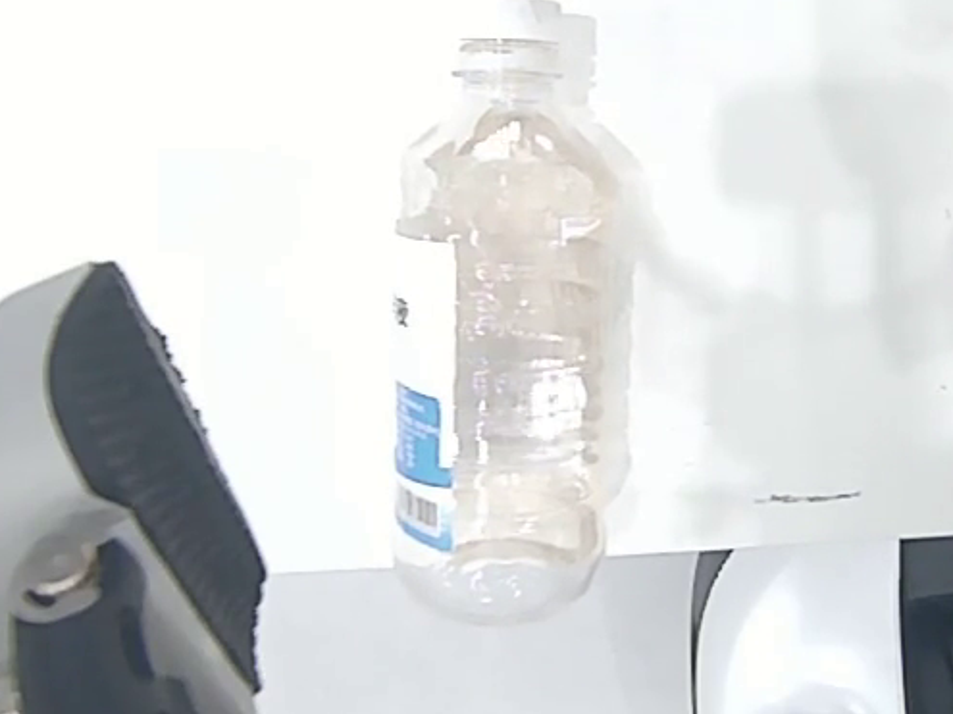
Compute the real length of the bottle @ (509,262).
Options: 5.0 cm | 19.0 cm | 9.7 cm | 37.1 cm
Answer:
19.0 cm
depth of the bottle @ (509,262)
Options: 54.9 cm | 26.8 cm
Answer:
26.8 cm
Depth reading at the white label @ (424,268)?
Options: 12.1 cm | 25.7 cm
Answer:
25.7 cm
